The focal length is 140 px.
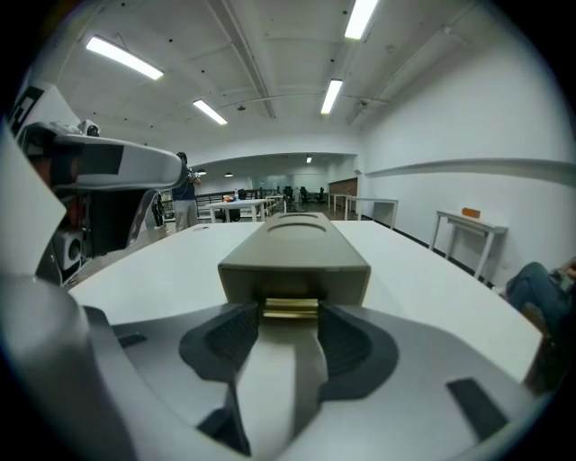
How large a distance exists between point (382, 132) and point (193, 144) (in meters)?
5.83

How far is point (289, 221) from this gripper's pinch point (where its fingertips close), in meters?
0.14

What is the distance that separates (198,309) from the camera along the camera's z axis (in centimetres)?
13.2

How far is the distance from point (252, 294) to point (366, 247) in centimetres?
27.5

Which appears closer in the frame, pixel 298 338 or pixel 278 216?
pixel 298 338

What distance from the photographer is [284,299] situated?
9.9 cm

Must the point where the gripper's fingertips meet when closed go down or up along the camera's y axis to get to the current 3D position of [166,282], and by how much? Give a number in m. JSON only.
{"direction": "down", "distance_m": 0.027}

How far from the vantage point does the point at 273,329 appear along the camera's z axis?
0.10 metres

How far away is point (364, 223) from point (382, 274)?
34.5 centimetres

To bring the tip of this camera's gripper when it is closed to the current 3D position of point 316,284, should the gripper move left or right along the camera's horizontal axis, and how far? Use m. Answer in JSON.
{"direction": "right", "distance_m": 0.026}

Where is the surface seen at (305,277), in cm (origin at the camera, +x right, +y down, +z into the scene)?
(1.1, 3.0, 8.9)

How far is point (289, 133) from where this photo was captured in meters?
3.69

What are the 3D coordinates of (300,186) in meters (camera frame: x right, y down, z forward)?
(0.533, -2.205, 6.201)

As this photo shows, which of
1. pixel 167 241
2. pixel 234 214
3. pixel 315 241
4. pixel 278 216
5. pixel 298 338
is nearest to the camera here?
pixel 298 338

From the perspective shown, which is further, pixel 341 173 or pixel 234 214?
pixel 341 173

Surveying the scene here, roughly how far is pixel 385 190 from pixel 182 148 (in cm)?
668.1

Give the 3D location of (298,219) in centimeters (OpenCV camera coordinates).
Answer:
(1.7, -2.5, 24.0)

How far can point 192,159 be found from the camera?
3.90 metres

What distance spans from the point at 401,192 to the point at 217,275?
3.44m

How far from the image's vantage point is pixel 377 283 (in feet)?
0.55

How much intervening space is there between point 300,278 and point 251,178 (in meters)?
6.12

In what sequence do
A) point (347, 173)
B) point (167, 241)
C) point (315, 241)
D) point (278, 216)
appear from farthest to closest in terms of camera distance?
point (347, 173) → point (167, 241) → point (278, 216) → point (315, 241)

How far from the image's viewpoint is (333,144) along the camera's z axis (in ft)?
12.19

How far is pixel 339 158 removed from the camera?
5.58 meters

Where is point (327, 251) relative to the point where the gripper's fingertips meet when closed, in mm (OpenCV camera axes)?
(39, -38, 4)

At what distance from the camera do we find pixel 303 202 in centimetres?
643.6
